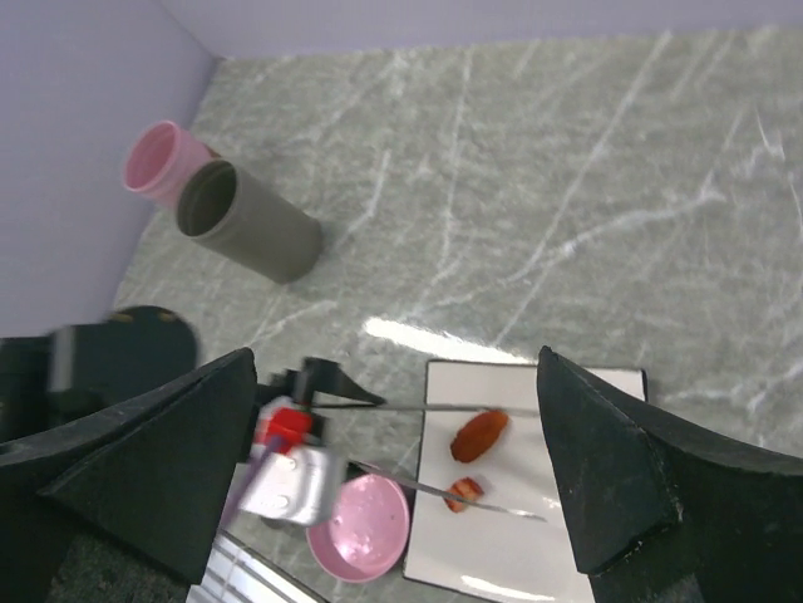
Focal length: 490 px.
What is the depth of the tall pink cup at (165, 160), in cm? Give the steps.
Real span ≈ 10.0 cm
Opposite edges: (141, 194), (186, 132)
Span in the image = √((186 - 141)² + (194 - 132)²) = 77 px
Distance = focal length × real span / span in the image = 490 × 10.0 / 77 = 63.6 cm
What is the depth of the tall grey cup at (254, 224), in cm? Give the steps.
Real span ≈ 18.1 cm
Opposite edges: (185, 187), (316, 258)
Span in the image = √((316 - 185)² + (258 - 187)²) = 149 px
Distance = focal length × real span / span in the image = 490 × 18.1 / 149 = 59.5 cm
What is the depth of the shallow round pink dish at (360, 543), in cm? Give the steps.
Real span ≈ 10.7 cm
Opposite edges: (330, 572), (399, 487)
Span in the image = √((399 - 330)² + (572 - 487)²) = 109 px
Distance = focal length × real span / span in the image = 490 × 10.7 / 109 = 48.1 cm
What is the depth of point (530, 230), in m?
0.546
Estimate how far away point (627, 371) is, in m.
0.440
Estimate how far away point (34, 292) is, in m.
0.782
